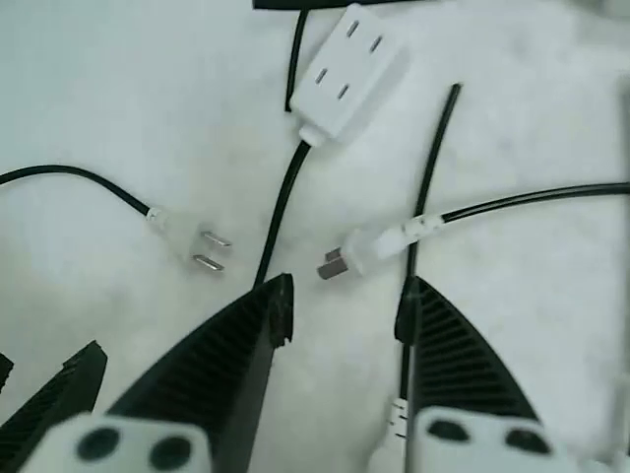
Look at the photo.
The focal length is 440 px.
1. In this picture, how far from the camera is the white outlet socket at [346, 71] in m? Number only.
0.179
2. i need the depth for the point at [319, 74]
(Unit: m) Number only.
0.185
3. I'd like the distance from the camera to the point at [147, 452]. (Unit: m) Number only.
0.070
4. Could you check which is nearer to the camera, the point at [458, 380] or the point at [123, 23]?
point at [458, 380]
